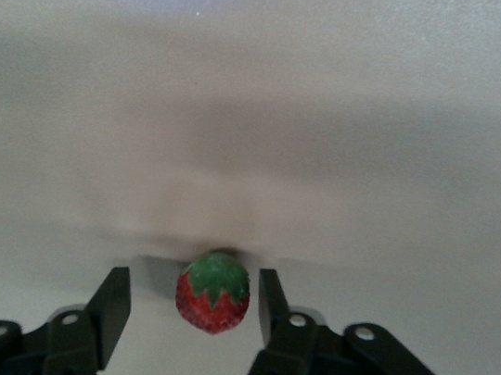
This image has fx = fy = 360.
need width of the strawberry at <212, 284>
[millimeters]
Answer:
31 millimeters
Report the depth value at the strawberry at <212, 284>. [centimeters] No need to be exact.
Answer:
14 centimeters
